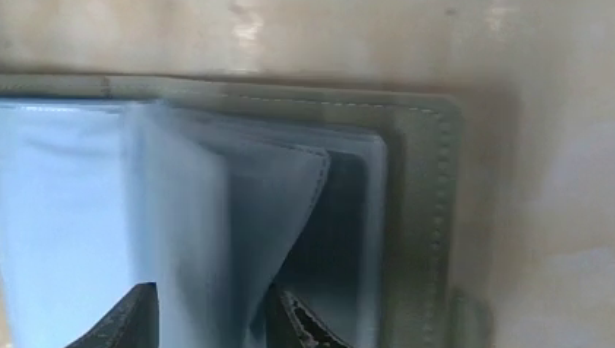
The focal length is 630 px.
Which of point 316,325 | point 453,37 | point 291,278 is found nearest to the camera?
point 316,325

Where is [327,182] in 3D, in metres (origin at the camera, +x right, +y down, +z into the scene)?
(0.004, 0.002, 0.152)

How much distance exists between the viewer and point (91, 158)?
17.2 cm

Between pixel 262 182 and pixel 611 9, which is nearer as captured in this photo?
pixel 611 9

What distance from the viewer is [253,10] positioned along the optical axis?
156 millimetres

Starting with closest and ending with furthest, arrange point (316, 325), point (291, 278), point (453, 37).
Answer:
1. point (316, 325)
2. point (453, 37)
3. point (291, 278)

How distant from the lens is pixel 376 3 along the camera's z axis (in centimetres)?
14.3

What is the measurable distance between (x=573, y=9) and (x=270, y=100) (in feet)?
0.223

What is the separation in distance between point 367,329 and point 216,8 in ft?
0.290

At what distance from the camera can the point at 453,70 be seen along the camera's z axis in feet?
0.461

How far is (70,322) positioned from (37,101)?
70 mm

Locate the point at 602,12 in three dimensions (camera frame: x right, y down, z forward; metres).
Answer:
(0.054, -0.030, 0.127)

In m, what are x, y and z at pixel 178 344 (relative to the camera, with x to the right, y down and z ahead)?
(-0.036, 0.047, 0.171)

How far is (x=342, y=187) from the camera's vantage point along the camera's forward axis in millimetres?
151

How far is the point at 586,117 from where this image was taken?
13.2 centimetres

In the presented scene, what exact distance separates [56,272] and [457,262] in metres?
0.117

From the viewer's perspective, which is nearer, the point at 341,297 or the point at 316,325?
the point at 316,325

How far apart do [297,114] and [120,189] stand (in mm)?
55

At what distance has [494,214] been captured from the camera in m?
0.144

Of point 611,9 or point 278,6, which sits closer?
point 611,9

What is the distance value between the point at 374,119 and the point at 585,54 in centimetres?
4.3

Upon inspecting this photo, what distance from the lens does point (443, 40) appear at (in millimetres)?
140

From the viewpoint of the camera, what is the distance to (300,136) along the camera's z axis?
15.2 centimetres
